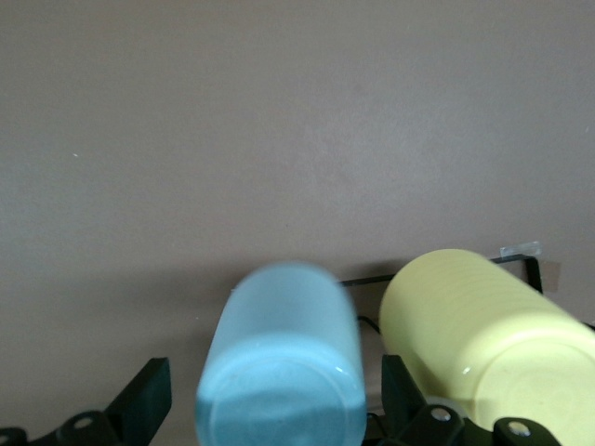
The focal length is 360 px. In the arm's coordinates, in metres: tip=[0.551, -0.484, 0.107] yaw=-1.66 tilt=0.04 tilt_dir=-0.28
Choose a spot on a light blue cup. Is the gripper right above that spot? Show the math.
Light blue cup: pixel (280, 358)
Going straight down, the gripper lands at: (277, 363)
Gap right in the image: about 0.003 m
Gap up in the image: about 0.018 m
Image right, in the arm's axes = (cos(yaw), sin(yaw)) = (cos(-1.66), sin(-1.66)) = (-0.089, -0.996)
Image up, in the arm's axes = (-sin(yaw), cos(yaw)) = (0.996, -0.089)
Move = gap right * image right + gap up * image up = 0.003 * (-0.089, -0.996) + 0.018 * (0.996, -0.089) = (0.018, -0.005) m
Target = tip + move = (0.551, -0.484) + (0.018, -0.005) = (0.569, -0.489) m
Distance to move = sqrt(0.018^2 + (-0.005)^2) = 0.019 m
Lined up (within 0.02 m)? 0.019 < 0.02, so yes
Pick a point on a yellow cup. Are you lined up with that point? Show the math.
Yellow cup: pixel (484, 335)
Going straight down, the gripper lands at: (277, 363)
Gap right in the image: about 0.076 m
Gap up in the image: about 0.025 m
Image right, in the arm's axes = (cos(yaw), sin(yaw)) = (cos(-1.66), sin(-1.66)) = (-0.089, -0.996)
Image up, in the arm's axes = (-sin(yaw), cos(yaw)) = (0.996, -0.089)
Move = gap right * image right + gap up * image up = 0.076 * (-0.089, -0.996) + 0.025 * (0.996, -0.089) = (0.018, -0.078) m
Target = tip + move = (0.551, -0.484) + (0.018, -0.078) = (0.569, -0.562) m
Distance to move = sqrt(0.018^2 + (-0.078)^2) = 0.080 m
Lined up (within 0.02 m)? 0.080 >= 0.02, so no
